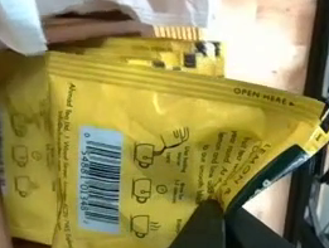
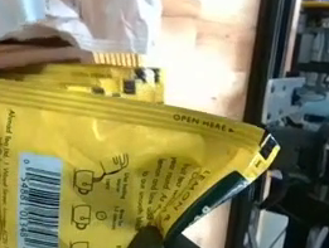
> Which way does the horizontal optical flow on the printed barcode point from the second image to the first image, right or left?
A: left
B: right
B
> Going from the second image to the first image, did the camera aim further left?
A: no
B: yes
B
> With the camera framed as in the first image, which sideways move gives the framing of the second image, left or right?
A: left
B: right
B
